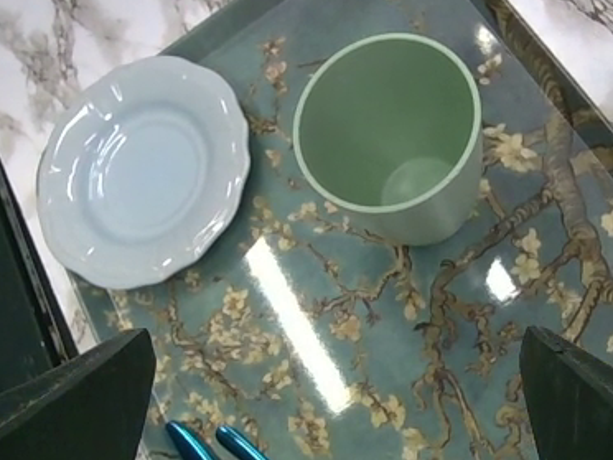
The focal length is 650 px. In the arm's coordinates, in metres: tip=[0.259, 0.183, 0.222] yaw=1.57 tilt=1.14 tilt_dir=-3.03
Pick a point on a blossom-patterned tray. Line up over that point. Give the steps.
Blossom-patterned tray: at (361, 355)
Spot straight below the gripper: (440, 391)
Error right in the picture ≈ -0.042 m
Error up in the picture ≈ 0.021 m
Picture right, in the arm's axes = (cos(yaw), sin(yaw)) = (cos(1.57), sin(1.57)) = (0.001, 1.000)
Picture up, in the arm's axes = (-sin(yaw), cos(yaw)) = (-1.000, 0.001)
Move = error right · picture right + error up · picture up = -0.042 · (0.001, 1.000) + 0.021 · (-1.000, 0.001) = (-0.021, -0.042) m
Goal = tip + move = (0.259, 0.183) + (-0.021, -0.042) = (0.238, 0.141) m
Distance to move = √((-0.021)² + (-0.042)²) = 0.047 m
Lined up to begin with (within 0.02 m)? 0.047 ≥ 0.02, so no
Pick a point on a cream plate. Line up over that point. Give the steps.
Cream plate: at (145, 164)
Spot straight below the gripper: (440, 391)
Error right in the picture ≈ -0.178 m
Error up in the picture ≈ 0.144 m
Picture right, in the arm's axes = (cos(yaw), sin(yaw)) = (cos(1.57), sin(1.57)) = (0.001, 1.000)
Picture up, in the arm's axes = (-sin(yaw), cos(yaw)) = (-1.000, 0.001)
Move = error right · picture right + error up · picture up = -0.178 · (0.001, 1.000) + 0.144 · (-1.000, 0.001) = (-0.144, -0.178) m
Goal = tip + move = (0.259, 0.183) + (-0.144, -0.178) = (0.115, 0.005) m
Distance to move = √((-0.144)² + (-0.178)²) = 0.229 m
Lined up to begin with (within 0.02 m)? 0.229 ≥ 0.02, so no
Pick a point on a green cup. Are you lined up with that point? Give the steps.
Green cup: at (386, 119)
Spot straight below the gripper: (440, 391)
Error right in the picture ≈ -0.014 m
Error up in the picture ≈ 0.128 m
Picture right, in the arm's axes = (cos(yaw), sin(yaw)) = (cos(1.57), sin(1.57)) = (0.001, 1.000)
Picture up, in the arm's axes = (-sin(yaw), cos(yaw)) = (-1.000, 0.001)
Move = error right · picture right + error up · picture up = -0.014 · (0.001, 1.000) + 0.128 · (-1.000, 0.001) = (-0.128, -0.014) m
Goal = tip + move = (0.259, 0.183) + (-0.128, -0.014) = (0.131, 0.169) m
Distance to move = √((-0.128)² + (-0.014)²) = 0.129 m
Lined up (within 0.02 m)? 0.129 ≥ 0.02, so no
